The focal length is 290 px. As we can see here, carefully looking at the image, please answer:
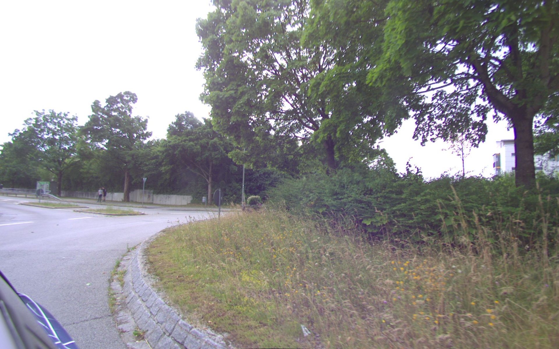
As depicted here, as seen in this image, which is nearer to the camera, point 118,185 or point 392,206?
point 392,206

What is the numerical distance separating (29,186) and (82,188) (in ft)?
80.8

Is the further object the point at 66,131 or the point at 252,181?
the point at 66,131

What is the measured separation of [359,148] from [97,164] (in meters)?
38.5

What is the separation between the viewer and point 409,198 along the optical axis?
5058 millimetres

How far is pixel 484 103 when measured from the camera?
7.44 meters

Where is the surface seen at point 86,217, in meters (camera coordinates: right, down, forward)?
(-10.59, 2.43, 16.29)

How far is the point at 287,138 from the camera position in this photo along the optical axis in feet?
50.4

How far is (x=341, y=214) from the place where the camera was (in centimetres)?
612

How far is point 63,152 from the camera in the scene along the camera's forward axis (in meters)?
45.3

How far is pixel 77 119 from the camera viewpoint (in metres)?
47.4

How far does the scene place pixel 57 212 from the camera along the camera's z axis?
19.9m

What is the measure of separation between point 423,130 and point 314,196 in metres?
4.38

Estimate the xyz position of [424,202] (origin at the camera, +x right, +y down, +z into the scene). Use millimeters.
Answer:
(2473, 472, 4796)

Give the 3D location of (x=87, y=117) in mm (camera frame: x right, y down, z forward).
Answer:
(-22850, -6700, 35439)

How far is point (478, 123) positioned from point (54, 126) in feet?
173

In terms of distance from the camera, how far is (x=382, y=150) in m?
13.8

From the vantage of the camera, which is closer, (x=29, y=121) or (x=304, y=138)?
(x=304, y=138)

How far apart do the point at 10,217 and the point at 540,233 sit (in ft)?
68.3

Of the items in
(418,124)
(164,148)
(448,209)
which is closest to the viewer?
(448,209)

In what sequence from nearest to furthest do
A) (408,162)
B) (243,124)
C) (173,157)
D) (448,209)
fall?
(448,209) → (408,162) → (243,124) → (173,157)

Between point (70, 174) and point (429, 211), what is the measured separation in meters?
53.6

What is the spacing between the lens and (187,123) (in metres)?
28.9
